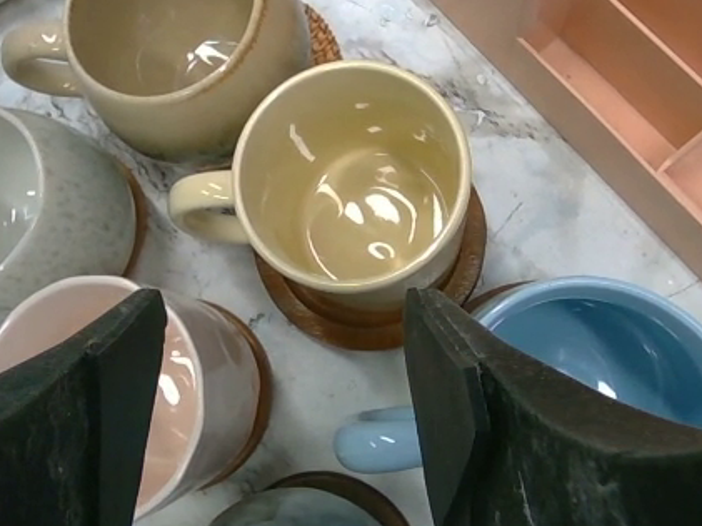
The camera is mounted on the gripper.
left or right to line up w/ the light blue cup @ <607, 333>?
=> Right
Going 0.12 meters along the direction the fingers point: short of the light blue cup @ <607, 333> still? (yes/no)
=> No
